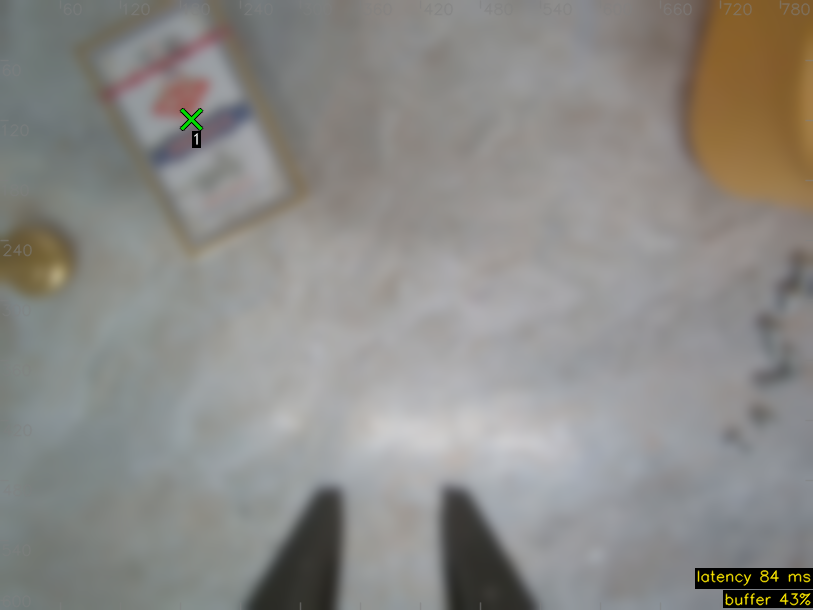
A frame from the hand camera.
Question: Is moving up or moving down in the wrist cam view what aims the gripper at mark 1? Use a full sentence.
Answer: To face mark 1 head-on, the arm should shift in its camera frame up.

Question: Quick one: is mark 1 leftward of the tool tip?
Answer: Yes

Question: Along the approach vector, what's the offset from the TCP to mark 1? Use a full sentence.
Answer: The approach-axis offset between the TCP and mark 1 is 104 mm.

